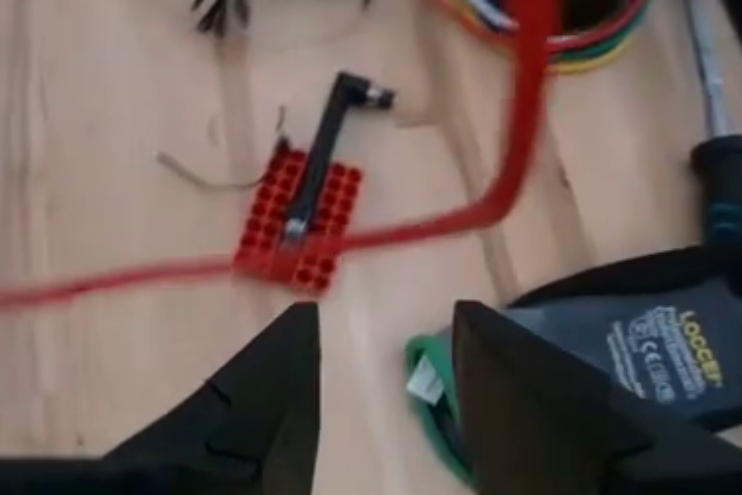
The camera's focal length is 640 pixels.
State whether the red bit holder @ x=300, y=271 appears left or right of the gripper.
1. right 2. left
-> 2
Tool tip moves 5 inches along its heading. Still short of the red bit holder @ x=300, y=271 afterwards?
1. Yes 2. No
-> 1
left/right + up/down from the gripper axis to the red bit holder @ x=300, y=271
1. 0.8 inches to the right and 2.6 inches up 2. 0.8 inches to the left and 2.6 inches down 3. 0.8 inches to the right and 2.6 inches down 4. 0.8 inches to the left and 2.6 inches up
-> 2
